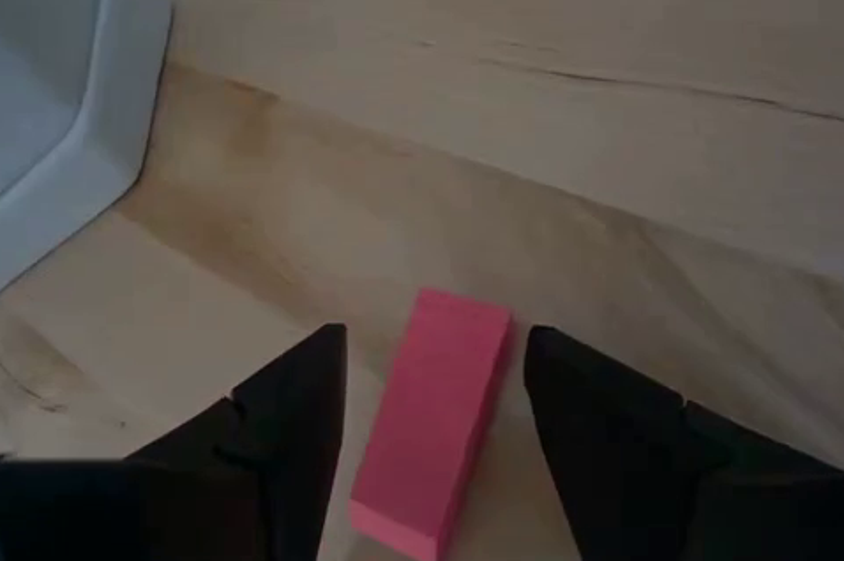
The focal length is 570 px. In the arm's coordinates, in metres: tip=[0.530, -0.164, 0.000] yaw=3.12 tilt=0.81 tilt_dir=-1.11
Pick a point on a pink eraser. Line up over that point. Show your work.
Pink eraser: pixel (435, 415)
Going straight down, the gripper lands at: (450, 356)
Offset right in the image ≈ -0.002 m
Offset up in the image ≈ -0.011 m
Image right, in the arm's axes = (cos(yaw), sin(yaw)) = (cos(3.12), sin(3.12)) = (-1.000, 0.022)
Image up, in the arm's axes = (-sin(yaw), cos(yaw)) = (-0.022, -1.000)
Move = offset right × image right + offset up × image up = -0.002 × (-1.000, 0.022) + (-0.011) × (-0.022, -1.000) = (0.002, 0.011) m
New position = tip + move = (0.530, -0.164) + (0.002, 0.011) = (0.532, -0.153) m
Length of the move = √(0.002² + 0.011²) = 0.011 m
Lined up already (within 0.02 m)? 0.011 < 0.02, so yes
